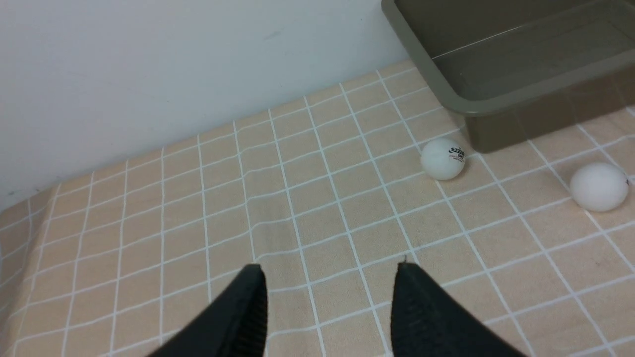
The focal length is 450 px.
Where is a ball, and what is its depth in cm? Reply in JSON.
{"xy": [442, 152], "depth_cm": 39.9}
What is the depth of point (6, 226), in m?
0.557
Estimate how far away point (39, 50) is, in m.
0.465
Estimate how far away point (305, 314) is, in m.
0.373
